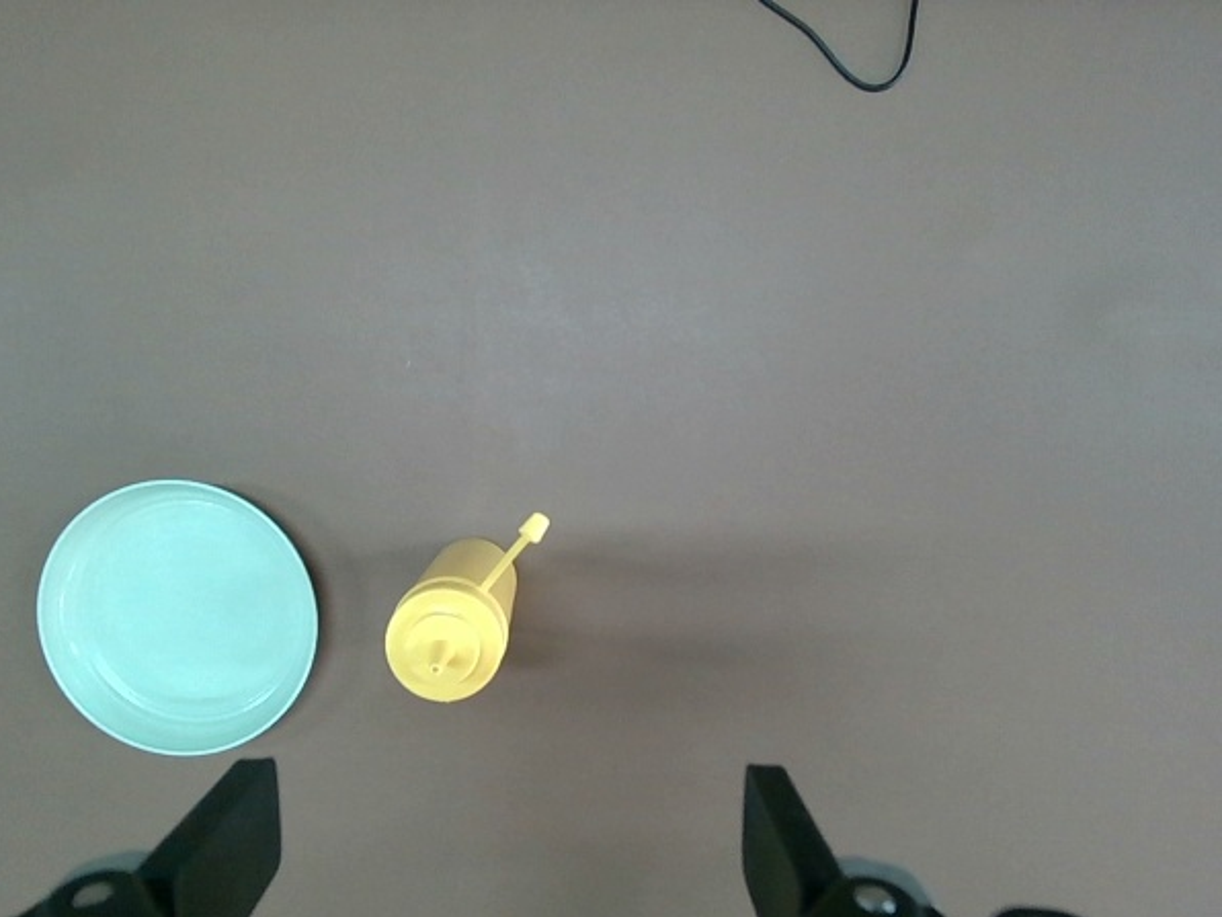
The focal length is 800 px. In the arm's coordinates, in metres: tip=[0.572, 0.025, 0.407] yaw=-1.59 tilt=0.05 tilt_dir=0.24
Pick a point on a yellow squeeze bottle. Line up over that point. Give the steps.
Yellow squeeze bottle: at (445, 645)
Going straight down, the gripper lands at: (558, 539)
Gap right in the image ≈ -0.055 m
Gap up in the image ≈ -0.033 m
Image right, in the arm's axes = (cos(yaw), sin(yaw)) = (cos(-1.59), sin(-1.59)) = (-0.019, -1.000)
Image up, in the arm's axes = (-sin(yaw), cos(yaw)) = (1.000, -0.019)
Move = gap right * image right + gap up * image up = -0.055 * (-0.019, -1.000) + (-0.033) * (1.000, -0.019) = (-0.032, 0.056) m
Goal = tip + move = (0.572, 0.025) + (-0.032, 0.056) = (0.540, 0.081) m
Distance to move = sqrt((-0.032)^2 + 0.056^2) = 0.064 m
Lined up already (within 0.02 m)? 0.064 >= 0.02, so no
